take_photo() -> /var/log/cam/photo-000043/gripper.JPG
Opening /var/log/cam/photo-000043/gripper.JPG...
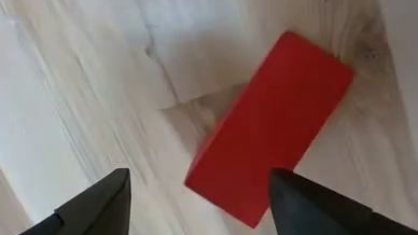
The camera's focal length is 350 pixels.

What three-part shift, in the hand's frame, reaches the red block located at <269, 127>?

Right 2.5 cm, up 1.4 cm, forward 1.4 cm.

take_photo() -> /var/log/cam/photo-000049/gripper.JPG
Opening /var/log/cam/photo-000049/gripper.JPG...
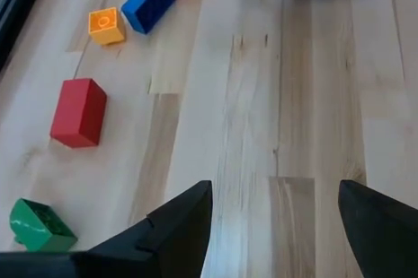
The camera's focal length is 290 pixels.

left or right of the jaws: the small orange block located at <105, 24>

Left.

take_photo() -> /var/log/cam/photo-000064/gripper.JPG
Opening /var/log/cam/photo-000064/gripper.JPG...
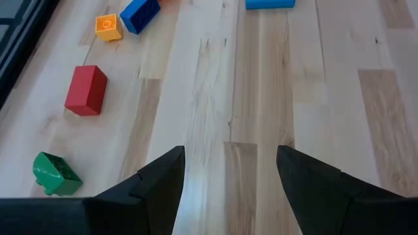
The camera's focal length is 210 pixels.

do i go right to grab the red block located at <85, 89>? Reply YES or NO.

NO.

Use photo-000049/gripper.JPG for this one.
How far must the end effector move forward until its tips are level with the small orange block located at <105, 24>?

Around 25.3 cm.

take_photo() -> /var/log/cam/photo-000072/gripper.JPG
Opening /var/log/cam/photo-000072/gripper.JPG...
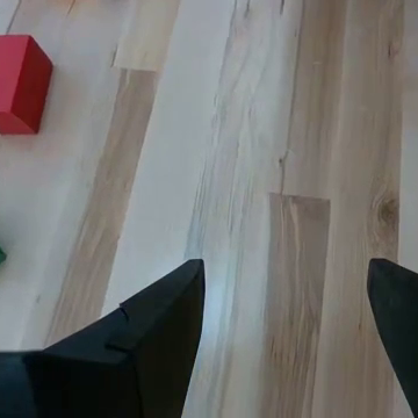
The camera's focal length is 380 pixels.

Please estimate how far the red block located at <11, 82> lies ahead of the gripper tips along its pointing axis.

Around 16.0 cm.

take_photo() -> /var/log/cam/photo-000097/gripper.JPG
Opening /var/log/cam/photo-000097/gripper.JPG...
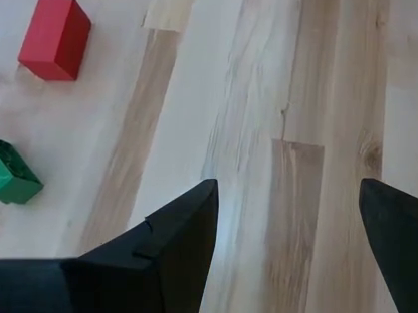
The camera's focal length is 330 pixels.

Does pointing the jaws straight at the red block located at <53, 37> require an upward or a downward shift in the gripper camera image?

Up.

